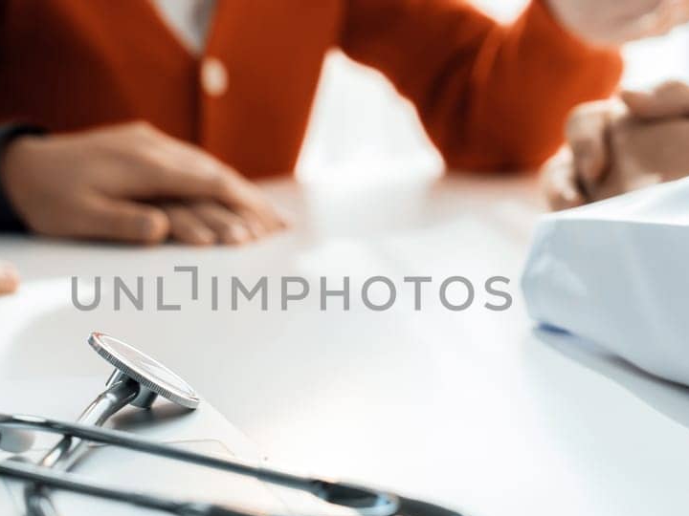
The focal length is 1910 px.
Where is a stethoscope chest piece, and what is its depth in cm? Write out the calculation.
Position in the image: (143, 374)
Opposite edges: (86, 338), (196, 407)
Size in the image = sqrt((196 - 86)^2 + (407 - 338)^2) = 130 px
Physical size: about 4.4 cm
Distance = focal length * physical size / size in the image = 1910 * 4.4 / 130 = 64.6 cm
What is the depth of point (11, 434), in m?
0.590
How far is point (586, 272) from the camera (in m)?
0.735
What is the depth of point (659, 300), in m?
0.686
